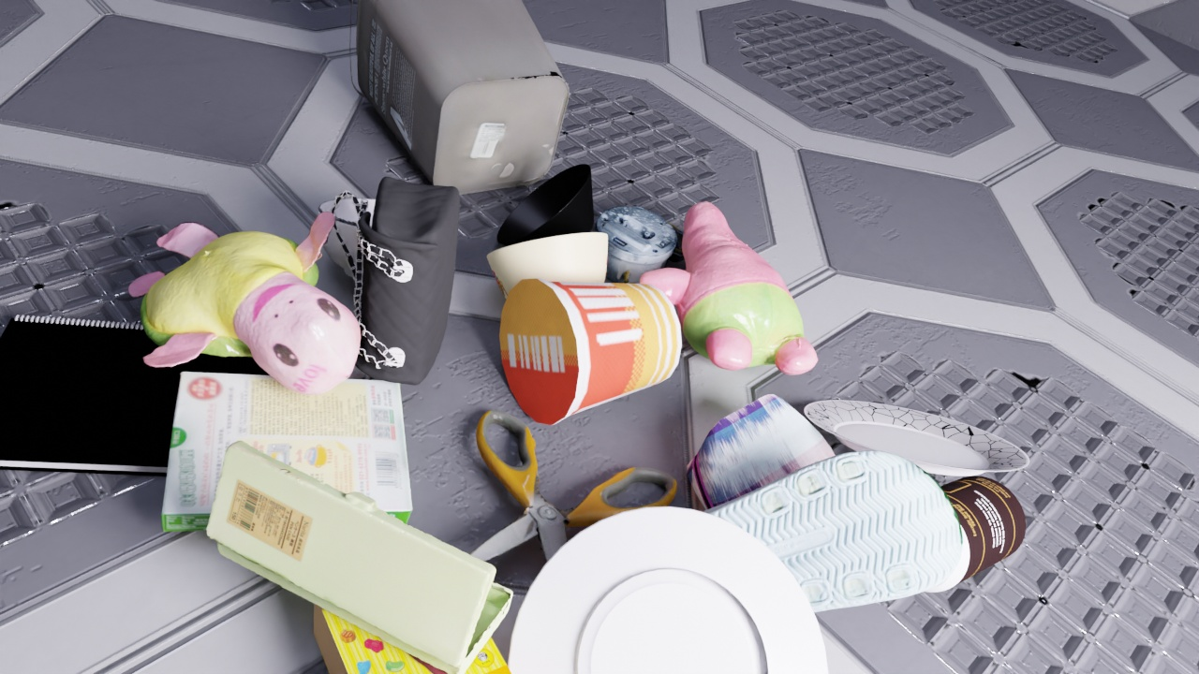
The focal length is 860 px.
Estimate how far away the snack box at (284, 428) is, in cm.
65.4
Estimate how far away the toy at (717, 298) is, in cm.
85.7
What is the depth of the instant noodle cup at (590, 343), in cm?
75.8
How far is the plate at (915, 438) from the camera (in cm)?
76.1
